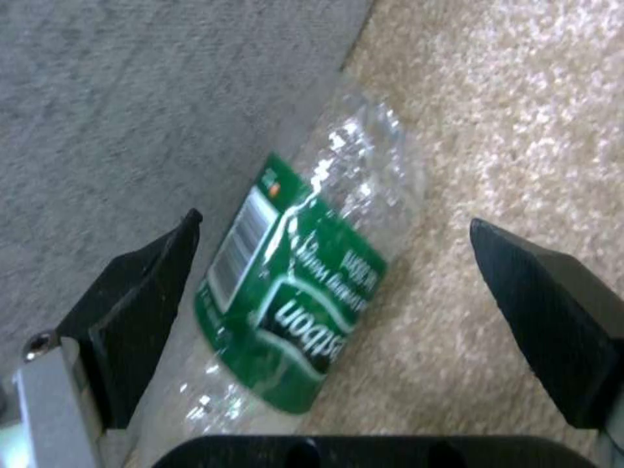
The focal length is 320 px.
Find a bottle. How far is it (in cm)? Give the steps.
Location: (322, 223)
Endpoints: (215, 256), (349, 333)
Size in the image = √((349 − 215)² + (333 − 256)²) = 155 px
True size ≈ 5.3 cm
Depth = focal length × true size ÷ size in the image = 320 × 5.3 ÷ 155 = 10.9 cm
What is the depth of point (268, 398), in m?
0.109
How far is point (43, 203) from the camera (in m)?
0.101
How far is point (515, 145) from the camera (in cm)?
14.4
